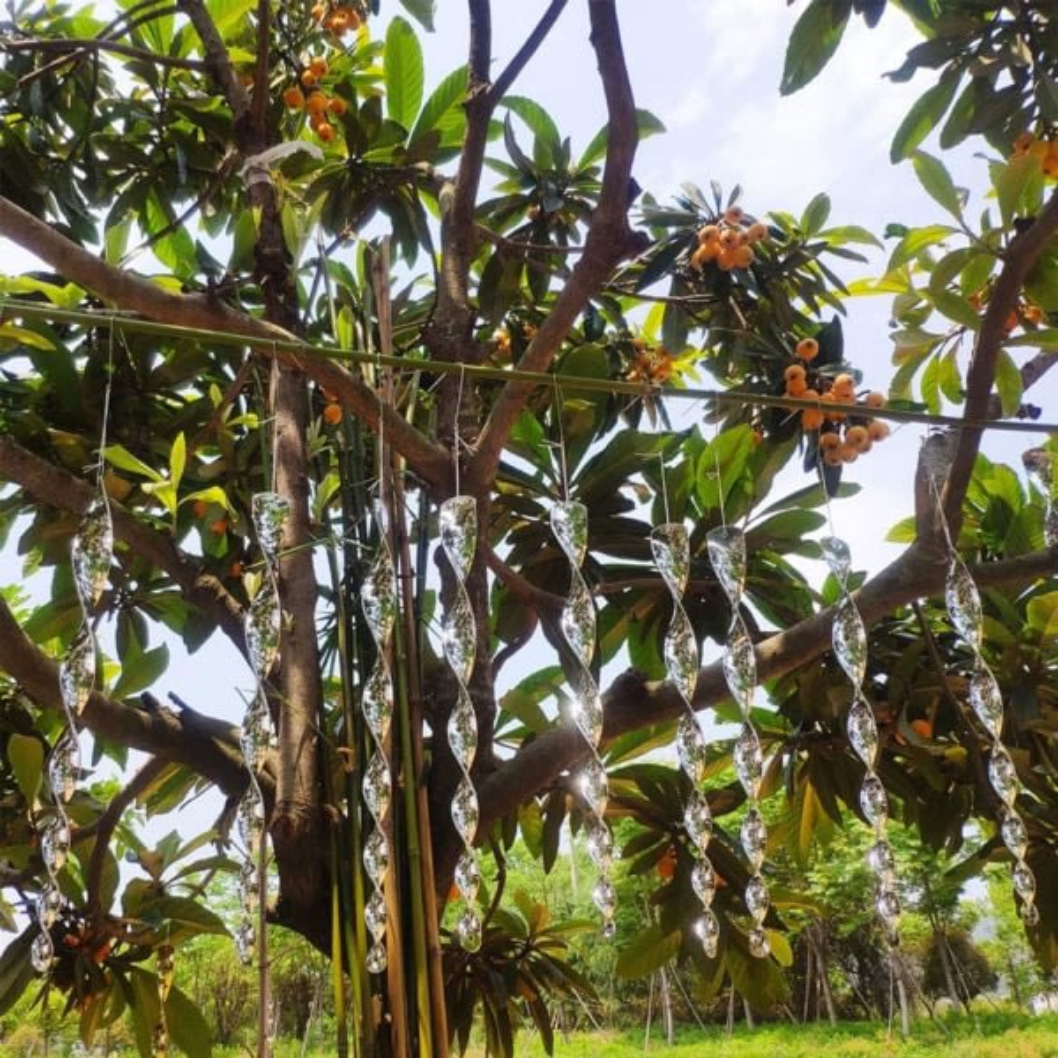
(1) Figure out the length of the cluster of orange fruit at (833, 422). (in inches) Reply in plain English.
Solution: The span of the cluster of orange fruit at (833, 422) along its longest direction is 7.0 in.
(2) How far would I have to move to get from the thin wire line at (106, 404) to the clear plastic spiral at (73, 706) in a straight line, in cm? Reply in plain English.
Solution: The straight-line distance between the thin wire line at (106, 404) and the clear plastic spiral at (73, 706) is 22.9 cm.
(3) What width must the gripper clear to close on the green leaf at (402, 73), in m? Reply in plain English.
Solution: Width-wise, the green leaf at (402, 73) comes in at 0.056 m.
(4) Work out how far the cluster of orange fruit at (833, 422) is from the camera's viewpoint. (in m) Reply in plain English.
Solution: The cluster of orange fruit at (833, 422) has a depth from the camera of 2.345 m.
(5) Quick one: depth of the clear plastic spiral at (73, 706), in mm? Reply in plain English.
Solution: The camera sees the clear plastic spiral at (73, 706) at a depth of 1195 mm.
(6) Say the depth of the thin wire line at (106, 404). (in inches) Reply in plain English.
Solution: The distance between the lens and the thin wire line at (106, 404) is 48.6 in.
